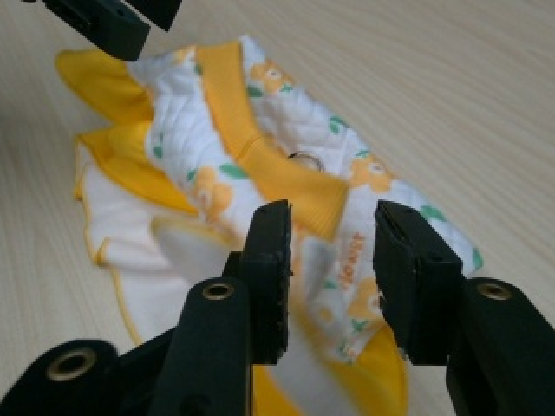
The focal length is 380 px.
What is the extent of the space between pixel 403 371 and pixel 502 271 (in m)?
0.08

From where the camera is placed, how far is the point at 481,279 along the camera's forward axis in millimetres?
70

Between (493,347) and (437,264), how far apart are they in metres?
0.02

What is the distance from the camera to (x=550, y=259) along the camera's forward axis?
192mm

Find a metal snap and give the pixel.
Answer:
(306,160)

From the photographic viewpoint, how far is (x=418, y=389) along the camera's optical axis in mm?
167

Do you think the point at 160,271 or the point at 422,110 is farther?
the point at 422,110

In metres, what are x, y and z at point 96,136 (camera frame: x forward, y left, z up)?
(0.261, 0.122, 0.049)

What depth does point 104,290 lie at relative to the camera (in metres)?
0.21

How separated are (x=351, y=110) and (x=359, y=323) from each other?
0.16 meters

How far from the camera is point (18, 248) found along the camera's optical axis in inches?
9.05

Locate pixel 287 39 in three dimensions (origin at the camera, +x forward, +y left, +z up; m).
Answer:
(0.313, -0.008, 0.141)

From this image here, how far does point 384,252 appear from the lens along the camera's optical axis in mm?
91

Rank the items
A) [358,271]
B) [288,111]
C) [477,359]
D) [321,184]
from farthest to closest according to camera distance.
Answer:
[288,111], [358,271], [321,184], [477,359]

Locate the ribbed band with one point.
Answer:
(262, 148)

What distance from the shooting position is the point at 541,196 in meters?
0.21

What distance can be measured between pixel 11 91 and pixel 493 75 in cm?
37.2

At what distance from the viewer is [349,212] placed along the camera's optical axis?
0.19 meters

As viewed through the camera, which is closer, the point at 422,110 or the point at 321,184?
the point at 321,184
